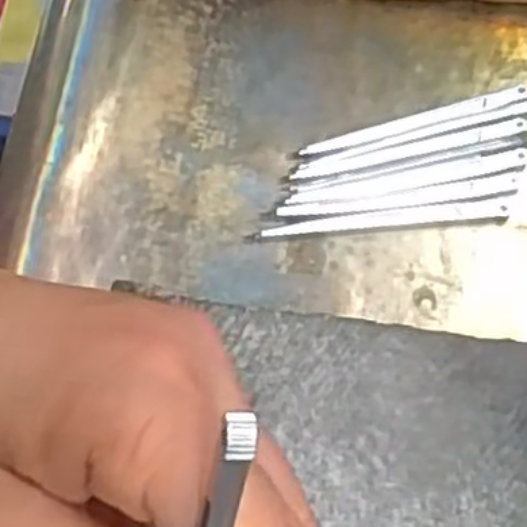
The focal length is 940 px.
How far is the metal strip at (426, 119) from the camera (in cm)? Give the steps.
Endpoints: (301, 158), (526, 95)
Actual size ≈ 8.9 cm
Size in pixels = √((526 - 301)² + (158 - 95)²) = 234 px
Depth = focal length × actual size / size in pixels = 940 × 8.9 / 234 = 35.8 cm
